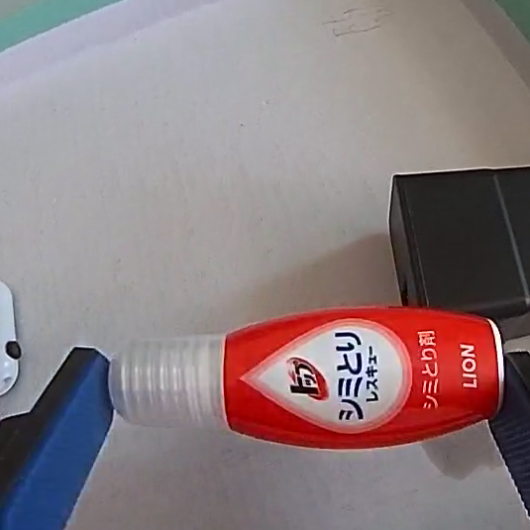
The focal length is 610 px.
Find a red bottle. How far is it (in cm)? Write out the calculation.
Position in the image: (341, 376)
Edges: (304, 314), (307, 446)
Span in the image = sqrt((307 - 304)^2 + (446 - 314)^2) = 132 px
Actual span ≈ 2.5 cm
Distance from the camera = focal length * actual span / span in the image = 610 * 2.5 / 132 = 11.6 cm
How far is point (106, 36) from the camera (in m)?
0.23
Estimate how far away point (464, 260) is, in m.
0.14
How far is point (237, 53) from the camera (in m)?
0.22
